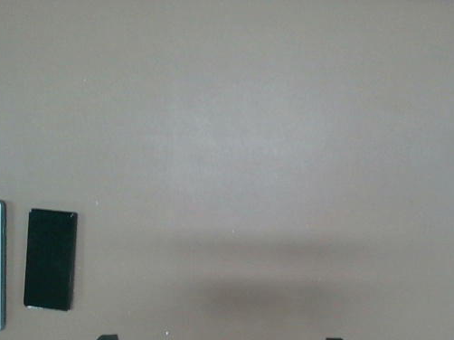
1. The phone less wide than 4 inches?
yes
2. If you measured the phone with a tape, what would you get along its longest side? Give it in inches.
6.2 inches
